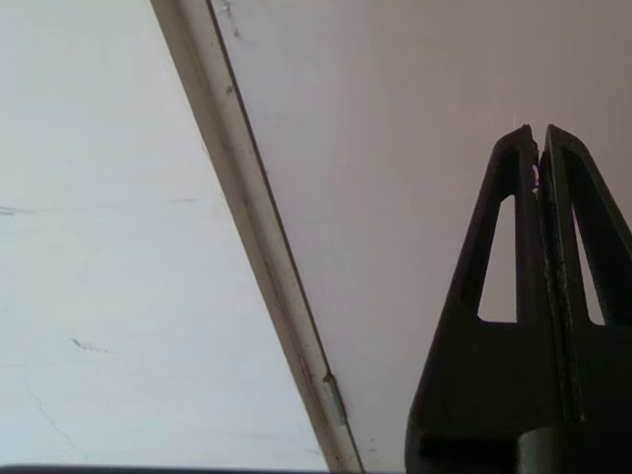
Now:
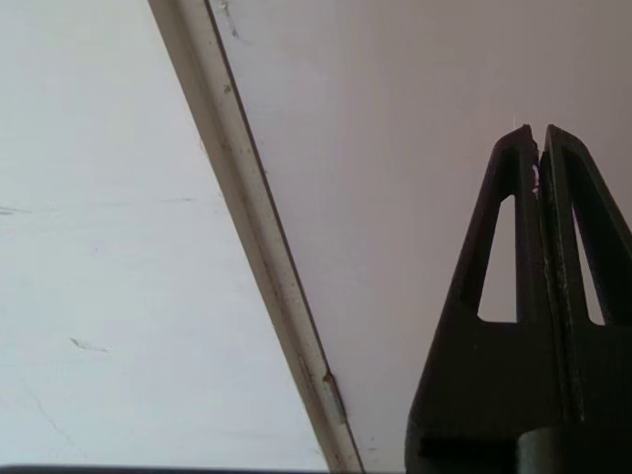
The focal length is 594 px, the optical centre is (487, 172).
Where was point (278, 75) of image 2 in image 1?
[279, 76]
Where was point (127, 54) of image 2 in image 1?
[129, 55]
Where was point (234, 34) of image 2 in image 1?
[236, 35]
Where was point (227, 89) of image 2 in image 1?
[229, 90]
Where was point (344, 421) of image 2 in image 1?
[344, 422]
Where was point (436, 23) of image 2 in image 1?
[437, 24]
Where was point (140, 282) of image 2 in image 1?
[141, 282]
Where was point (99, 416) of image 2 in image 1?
[100, 417]
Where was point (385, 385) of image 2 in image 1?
[385, 386]
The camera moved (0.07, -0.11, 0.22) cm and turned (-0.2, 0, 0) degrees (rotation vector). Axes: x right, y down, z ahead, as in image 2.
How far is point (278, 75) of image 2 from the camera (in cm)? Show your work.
Same point in image 1: (279, 76)
Lens distortion: small
Corrected for the turn = (279, 76) rotated by (0.2, 0, 0) degrees = (279, 74)
Disparity in x = 279 − 278 = 1 px, too small to triangulate
Depth ≈ 54.8 cm
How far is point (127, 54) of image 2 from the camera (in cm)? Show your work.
Same point in image 1: (129, 55)
Lens distortion: small
Corrected for the turn = (129, 55) rotated by (0.2, 0, 0) degrees = (129, 53)
Disparity in x = 129 − 127 = 2 px, too small to triangulate
Depth ≈ 49.9 cm
